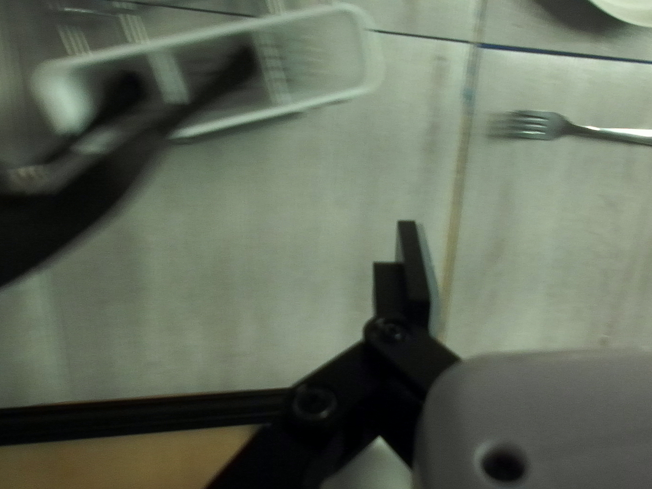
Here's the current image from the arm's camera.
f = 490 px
Estimate the camera's range to pixel (512, 174). Use millimeters. Answer in JSON.
=> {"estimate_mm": 403}
is the camera less than 1000 millimetres away from pixel (219, 422)
Answer in JSON.
=> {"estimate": true}
Range to the fork at (606, 133) (millimeters)? Answer in JSON.
=> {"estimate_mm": 407}
What is the depth value of pixel (522, 189) (millimeters)? Answer in JSON.
=> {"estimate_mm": 410}
